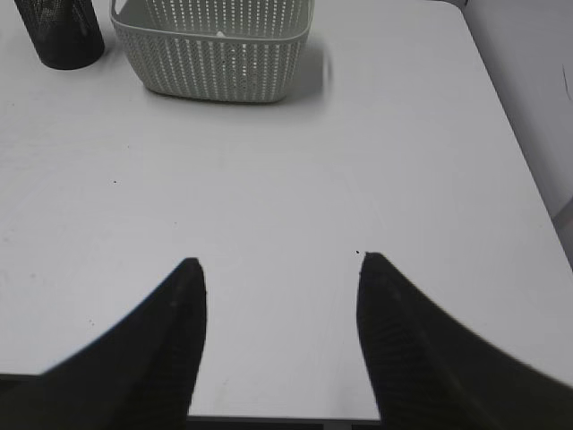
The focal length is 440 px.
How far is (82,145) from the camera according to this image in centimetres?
43.9

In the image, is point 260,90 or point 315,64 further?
point 315,64

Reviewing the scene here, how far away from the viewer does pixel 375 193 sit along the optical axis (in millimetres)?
413

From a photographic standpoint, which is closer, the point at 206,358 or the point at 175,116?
the point at 206,358

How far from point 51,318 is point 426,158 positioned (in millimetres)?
360

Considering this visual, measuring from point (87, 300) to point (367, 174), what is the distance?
0.877ft

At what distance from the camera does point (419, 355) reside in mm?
76

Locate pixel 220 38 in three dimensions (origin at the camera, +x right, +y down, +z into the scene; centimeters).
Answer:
(-6.3, -15.0, 41.3)

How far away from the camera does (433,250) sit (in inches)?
14.85

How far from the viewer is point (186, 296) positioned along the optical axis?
0.10m

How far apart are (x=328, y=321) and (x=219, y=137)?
220 millimetres

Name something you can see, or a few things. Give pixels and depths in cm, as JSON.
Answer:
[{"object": "basket", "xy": [223, 64], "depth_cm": 43.7}, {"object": "pen holder", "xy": [58, 36], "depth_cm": 48.6}]

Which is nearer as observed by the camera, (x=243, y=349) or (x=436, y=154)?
(x=243, y=349)

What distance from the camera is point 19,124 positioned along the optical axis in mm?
455

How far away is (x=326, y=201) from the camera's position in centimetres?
40.5

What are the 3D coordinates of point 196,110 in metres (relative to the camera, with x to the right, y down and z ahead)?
(-0.100, -0.095, 0.477)

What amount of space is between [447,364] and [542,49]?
580 mm

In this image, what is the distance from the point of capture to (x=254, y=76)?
1.475 feet
